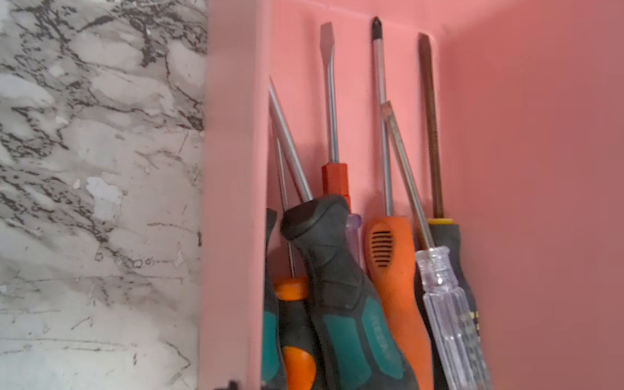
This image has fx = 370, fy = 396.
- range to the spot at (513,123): 196 mm
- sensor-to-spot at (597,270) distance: 168 mm
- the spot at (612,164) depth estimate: 166 mm
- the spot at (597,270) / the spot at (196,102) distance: 173 mm
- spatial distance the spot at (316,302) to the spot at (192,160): 76 mm
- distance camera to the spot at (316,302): 148 mm
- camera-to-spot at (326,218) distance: 155 mm
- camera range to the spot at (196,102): 158 mm
